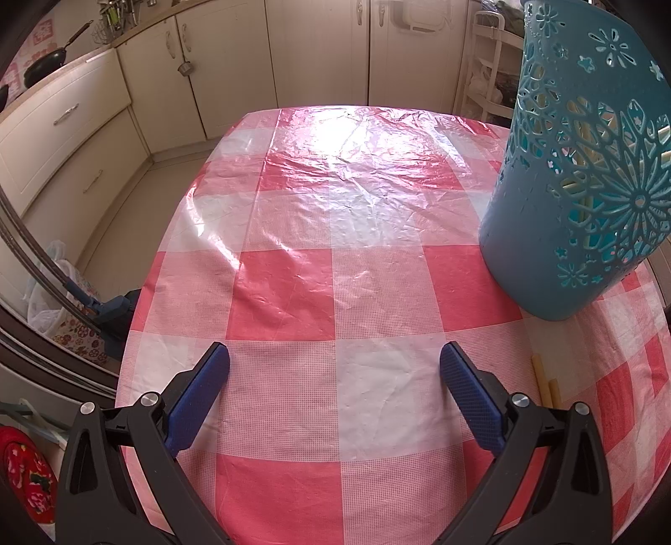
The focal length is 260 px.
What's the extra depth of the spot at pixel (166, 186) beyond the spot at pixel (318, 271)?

30.9 inches

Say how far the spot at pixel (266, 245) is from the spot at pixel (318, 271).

1.4 inches

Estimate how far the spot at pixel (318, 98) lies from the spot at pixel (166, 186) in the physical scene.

29.6 inches

